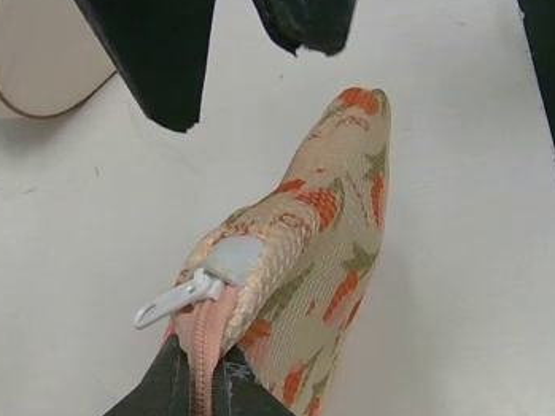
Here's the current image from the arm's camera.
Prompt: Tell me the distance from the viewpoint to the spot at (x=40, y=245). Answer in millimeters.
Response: Roughly 504 mm.

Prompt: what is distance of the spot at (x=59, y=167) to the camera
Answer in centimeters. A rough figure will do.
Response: 55 cm.

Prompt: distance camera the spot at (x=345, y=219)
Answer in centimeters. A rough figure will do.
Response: Depth: 19 cm.

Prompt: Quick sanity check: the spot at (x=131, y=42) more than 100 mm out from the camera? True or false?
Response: true

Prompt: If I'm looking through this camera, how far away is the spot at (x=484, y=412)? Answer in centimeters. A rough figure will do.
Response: 35 cm, roughly.

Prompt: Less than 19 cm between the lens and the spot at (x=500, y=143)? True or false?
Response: false

